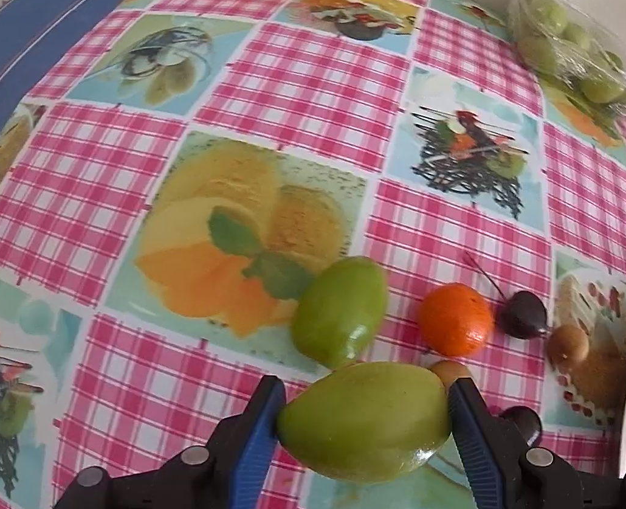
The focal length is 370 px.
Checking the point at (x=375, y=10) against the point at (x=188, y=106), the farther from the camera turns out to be the point at (x=375, y=10).
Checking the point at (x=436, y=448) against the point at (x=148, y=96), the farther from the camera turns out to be the point at (x=148, y=96).
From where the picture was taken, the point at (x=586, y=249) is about 21.7 centimeters away.
